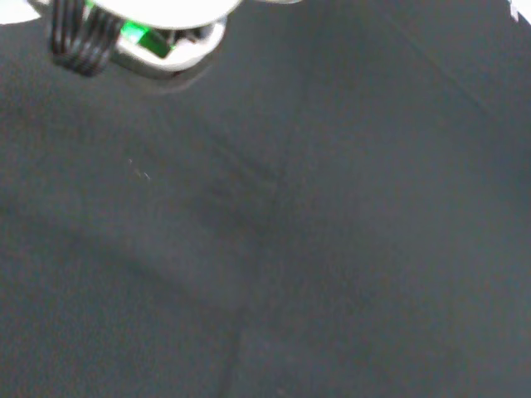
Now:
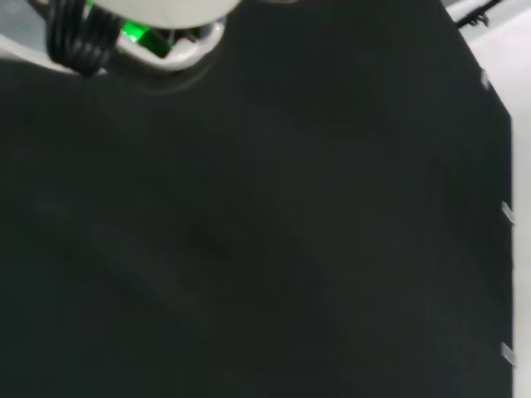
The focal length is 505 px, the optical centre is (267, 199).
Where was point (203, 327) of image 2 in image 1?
[234, 302]
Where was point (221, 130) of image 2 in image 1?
[222, 103]
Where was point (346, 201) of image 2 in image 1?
[372, 157]
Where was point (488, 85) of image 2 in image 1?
[516, 17]
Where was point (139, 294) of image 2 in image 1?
[160, 278]
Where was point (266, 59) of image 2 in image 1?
[261, 24]
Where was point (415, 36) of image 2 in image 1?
out of view
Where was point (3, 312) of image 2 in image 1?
[19, 311]
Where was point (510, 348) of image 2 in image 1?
out of view
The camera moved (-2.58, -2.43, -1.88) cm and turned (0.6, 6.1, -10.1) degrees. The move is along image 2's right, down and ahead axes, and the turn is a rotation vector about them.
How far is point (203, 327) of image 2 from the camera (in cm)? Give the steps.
Match in image 1: (234, 302)
Lens distortion: small
Without the rotation = (234, 302) rotated by (-0.6, -6.1, 10.1) degrees = (161, 297)
Parallax in x = 161 − 203 = -42 px
Pixels from centre = 161 − 267 = -106 px
Depth = (focal length × move right − pixels from centre × move ahead) ÷ parallax = (505 × (-2.58) − (-106) × (-1.88)) ÷ (-42) = (-1302.9 − 199.28) ÷ (-42) = -1502.18 ÷ (-42) = 35.8 cm
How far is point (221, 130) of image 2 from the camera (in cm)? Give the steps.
Match in image 1: (222, 103)
Lens distortion: small
Without the rotation = (222, 103) rotated by (-0.6, -6.1, 10.1) degrees = (185, 96)
Parallax in x = 185 − 221 = -36 px
Pixels from centre = 185 − 267 = -82 px
Depth = (focal length × move right − pixels from centre × move ahead) ÷ parallax = (505 × (-2.58) − (-82) × (-1.88)) ÷ (-36) = (-1302.9 − 154.16) ÷ (-36) = -1457.06 ÷ (-36) = 40.5 cm
